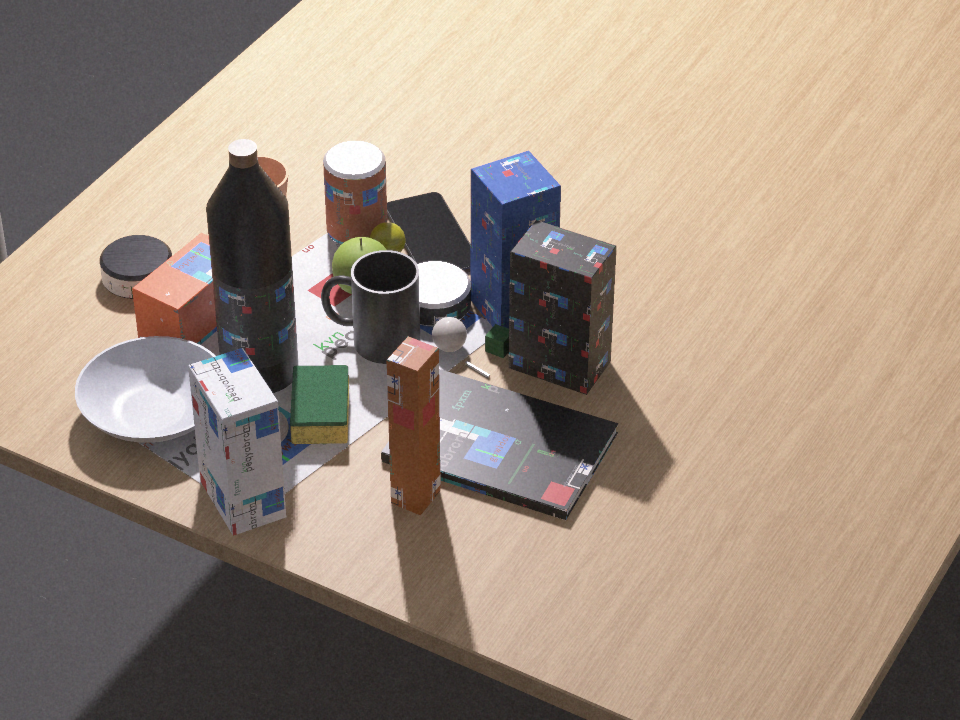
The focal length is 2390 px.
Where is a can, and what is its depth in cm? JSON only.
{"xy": [354, 190], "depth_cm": 281.5}
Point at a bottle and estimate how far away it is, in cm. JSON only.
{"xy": [253, 267], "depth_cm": 255.7}
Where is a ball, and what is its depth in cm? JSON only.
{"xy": [389, 236], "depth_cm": 283.3}
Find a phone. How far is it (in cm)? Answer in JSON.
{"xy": [430, 230], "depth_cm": 289.1}
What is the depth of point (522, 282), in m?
2.622
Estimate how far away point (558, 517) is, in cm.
253.6
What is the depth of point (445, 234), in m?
2.886
